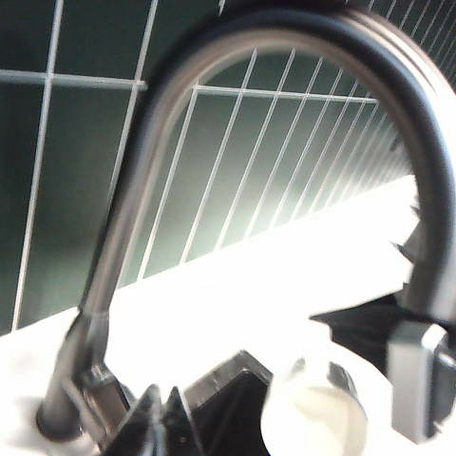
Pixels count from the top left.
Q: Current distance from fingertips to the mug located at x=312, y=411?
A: about 12.4 inches
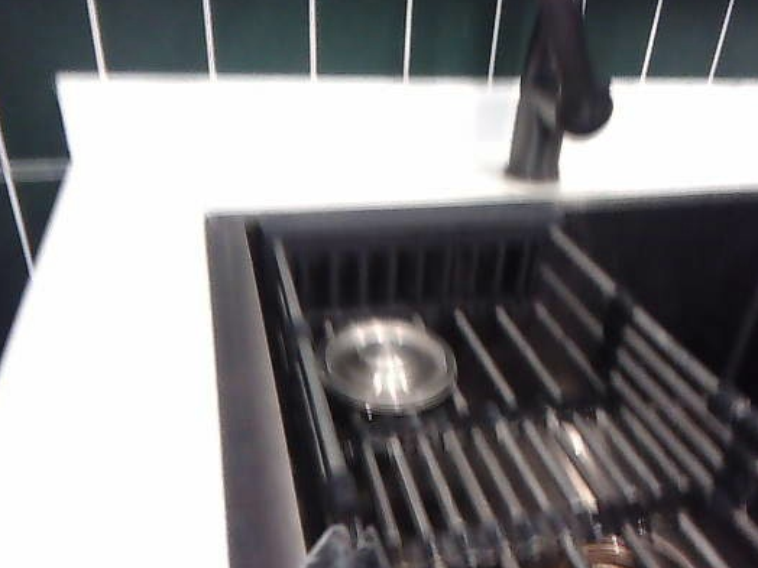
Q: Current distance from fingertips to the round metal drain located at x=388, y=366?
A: about 11.5 inches
